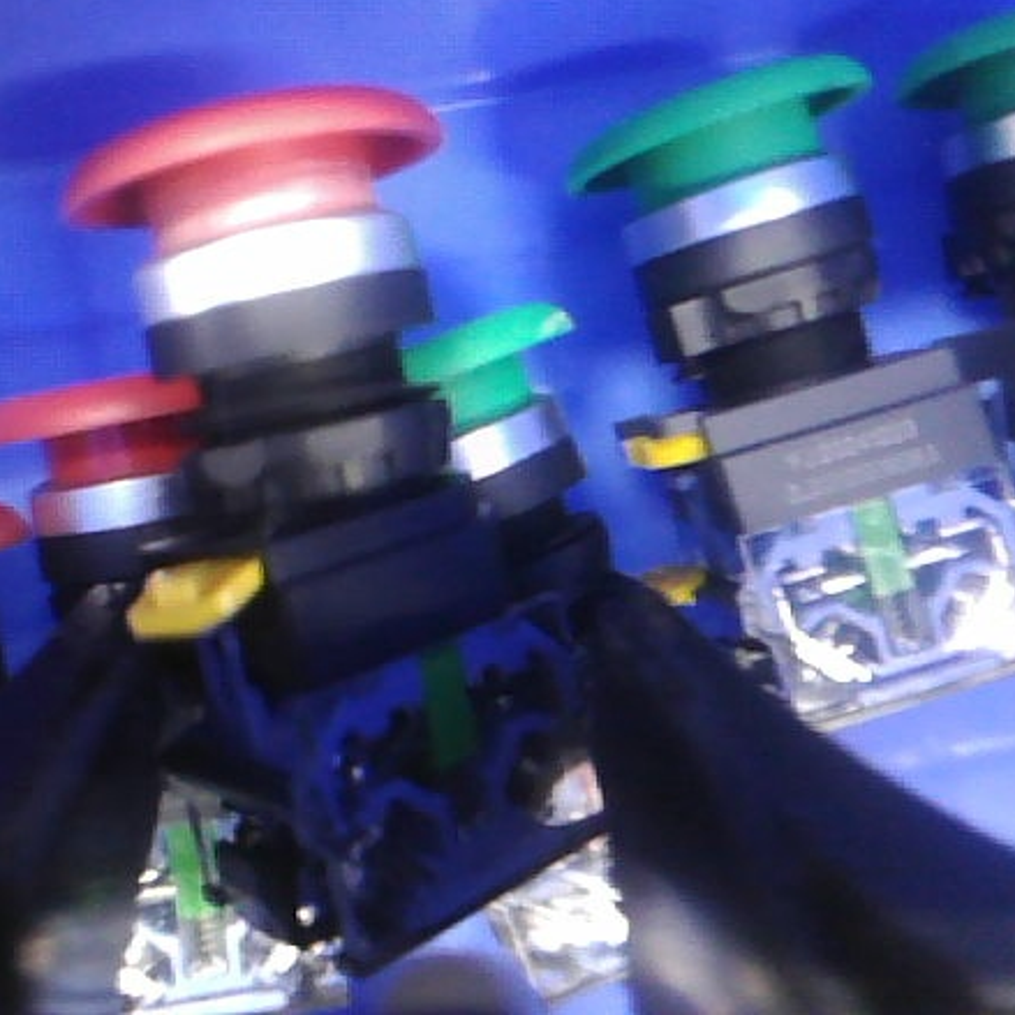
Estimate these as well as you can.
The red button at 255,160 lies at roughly 0.114 m from the camera.
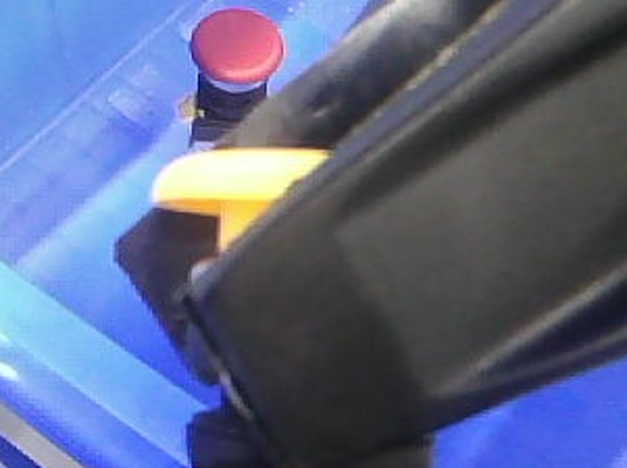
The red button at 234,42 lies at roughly 0.414 m from the camera.
